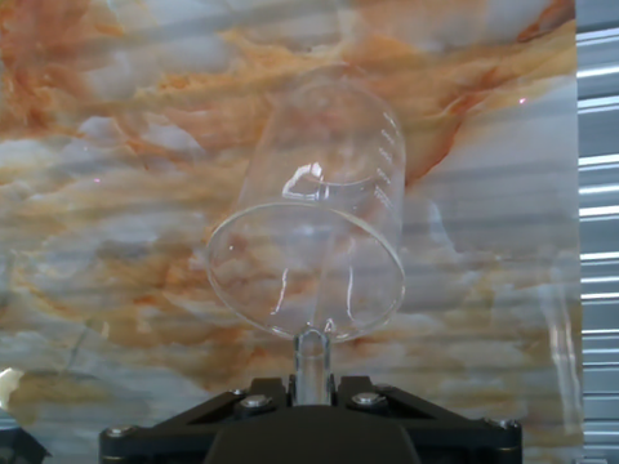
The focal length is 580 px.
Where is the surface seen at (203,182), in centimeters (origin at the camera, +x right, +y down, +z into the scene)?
(-7.3, -3.4, 40.0)

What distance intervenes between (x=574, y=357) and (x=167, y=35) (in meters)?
0.38

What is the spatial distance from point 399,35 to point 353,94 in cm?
4.2

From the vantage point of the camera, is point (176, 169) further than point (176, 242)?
No

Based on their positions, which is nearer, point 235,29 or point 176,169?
point 235,29

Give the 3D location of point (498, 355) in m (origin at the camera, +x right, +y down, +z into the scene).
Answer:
(0.153, 0.100, 0.472)

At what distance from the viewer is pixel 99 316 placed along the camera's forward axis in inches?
20.57

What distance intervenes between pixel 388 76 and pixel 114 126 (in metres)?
0.18

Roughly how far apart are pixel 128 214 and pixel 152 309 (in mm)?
109

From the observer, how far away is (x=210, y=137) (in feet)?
1.22

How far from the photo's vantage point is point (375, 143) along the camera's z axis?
33.3cm

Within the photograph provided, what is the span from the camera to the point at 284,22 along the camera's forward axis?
315 millimetres

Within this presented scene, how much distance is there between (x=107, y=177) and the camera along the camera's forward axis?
410 mm

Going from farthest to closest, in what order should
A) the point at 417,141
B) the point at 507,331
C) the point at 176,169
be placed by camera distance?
the point at 507,331
the point at 176,169
the point at 417,141

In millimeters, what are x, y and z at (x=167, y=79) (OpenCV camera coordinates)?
(-85, -91, 350)

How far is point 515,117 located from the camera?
33.0cm

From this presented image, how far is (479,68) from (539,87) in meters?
0.04

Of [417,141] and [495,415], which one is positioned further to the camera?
[495,415]

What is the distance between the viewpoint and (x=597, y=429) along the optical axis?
0.52 m

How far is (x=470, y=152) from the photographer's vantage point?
35.0 cm

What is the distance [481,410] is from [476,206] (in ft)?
0.78

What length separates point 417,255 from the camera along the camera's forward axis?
1.356 feet

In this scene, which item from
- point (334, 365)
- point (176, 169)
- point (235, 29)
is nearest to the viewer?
point (235, 29)
